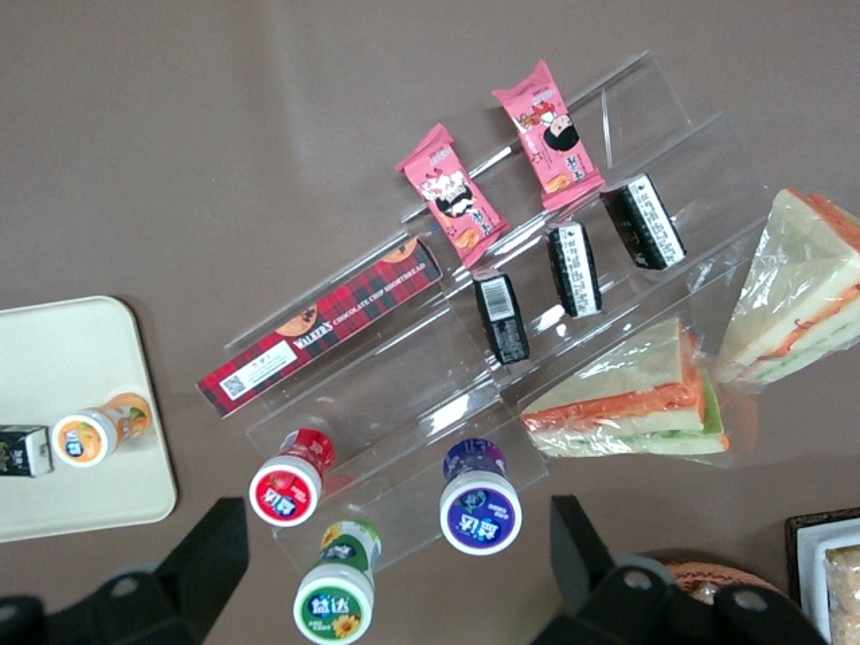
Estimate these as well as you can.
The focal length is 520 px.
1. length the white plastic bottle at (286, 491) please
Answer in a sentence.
From one end to the other, the white plastic bottle at (286, 491) is roughly 9.0 centimetres.
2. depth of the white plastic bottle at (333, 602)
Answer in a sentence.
Looking through the camera, the white plastic bottle at (333, 602) is about 36.0 centimetres away.
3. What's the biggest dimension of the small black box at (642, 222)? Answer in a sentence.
The longest side of the small black box at (642, 222) is approximately 7.5 centimetres.
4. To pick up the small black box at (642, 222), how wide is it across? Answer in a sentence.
The true width of the small black box at (642, 222) is 4.2 centimetres.
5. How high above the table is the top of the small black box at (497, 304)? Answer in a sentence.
The top of the small black box at (497, 304) is 14.6 centimetres above the table.
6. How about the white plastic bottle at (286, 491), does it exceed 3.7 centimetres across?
Yes
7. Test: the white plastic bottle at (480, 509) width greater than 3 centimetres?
Yes
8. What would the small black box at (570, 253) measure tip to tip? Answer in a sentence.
The estimated length of the small black box at (570, 253) is 7.6 centimetres.
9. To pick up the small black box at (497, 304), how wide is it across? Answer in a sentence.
From the image, the width of the small black box at (497, 304) is estimated at 3.0 centimetres.
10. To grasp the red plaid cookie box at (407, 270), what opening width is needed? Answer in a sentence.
Measured across, the red plaid cookie box at (407, 270) comes to 4.1 centimetres.
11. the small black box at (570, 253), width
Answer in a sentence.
The real width of the small black box at (570, 253) is roughly 3.4 centimetres.
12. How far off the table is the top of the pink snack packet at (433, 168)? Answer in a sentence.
The top of the pink snack packet at (433, 168) is 6.8 centimetres above the table.
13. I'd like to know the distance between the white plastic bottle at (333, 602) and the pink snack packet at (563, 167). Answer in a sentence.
The white plastic bottle at (333, 602) and the pink snack packet at (563, 167) are 40.0 centimetres apart.
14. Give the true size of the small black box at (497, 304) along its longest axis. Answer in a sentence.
At full length, the small black box at (497, 304) measures close to 7.4 centimetres.
